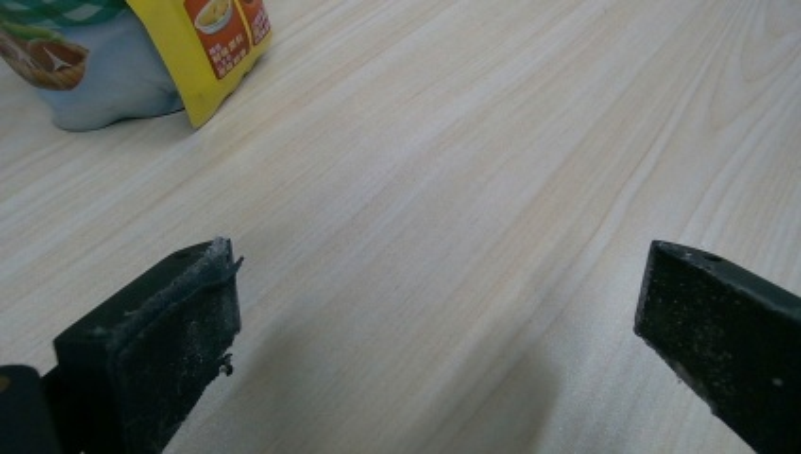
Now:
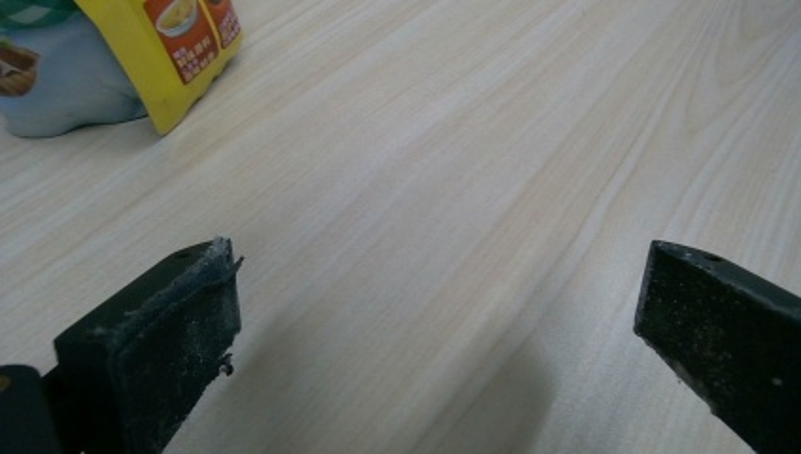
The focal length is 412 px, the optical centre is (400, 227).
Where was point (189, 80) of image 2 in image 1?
[223, 75]
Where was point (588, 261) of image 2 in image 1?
[609, 255]
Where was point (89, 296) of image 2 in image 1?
[129, 279]
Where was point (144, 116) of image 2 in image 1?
[180, 110]
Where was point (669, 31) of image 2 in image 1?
[693, 27]
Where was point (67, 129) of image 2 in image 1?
[108, 122]
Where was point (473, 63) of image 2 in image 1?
[495, 60]
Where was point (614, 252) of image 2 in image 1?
[636, 246]
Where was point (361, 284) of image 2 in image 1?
[386, 273]
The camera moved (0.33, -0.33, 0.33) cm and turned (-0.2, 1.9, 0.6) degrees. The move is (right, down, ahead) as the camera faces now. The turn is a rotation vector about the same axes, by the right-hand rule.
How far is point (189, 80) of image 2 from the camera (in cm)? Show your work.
Match in image 1: (223, 75)
Lens distortion: small
With the camera's turn undone = (223, 75) rotated by (0.2, -1.9, -0.6) degrees = (205, 73)
Shift in x = 205 - 189 = 16 px
Pixels from centre = 205 - 400 = -195 px
Depth = (focal length · move right - pixels from centre · move ahead) / shift = (412 · 0.33 - (-195) · 0.33) / 16 = (135.96 - (-64.35)) / 16 = 200.31 / 16 = 12.5 cm
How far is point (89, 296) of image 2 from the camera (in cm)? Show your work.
Match in image 1: (129, 279)
Lens distortion: small
With the camera's turn undone = (129, 279) rotated by (0.2, -1.9, -0.6) degrees = (110, 282)
Shift in x = 110 - 89 = 21 px
Pixels from centre = 110 - 400 = -290 px
Depth = (focal length · move right - pixels from centre · move ahead) / shift = (412 · 0.33 - (-290) · 0.33) / 21 = (135.96 - (-95.7)) / 21 = 231.66 / 21 = 11.0 cm
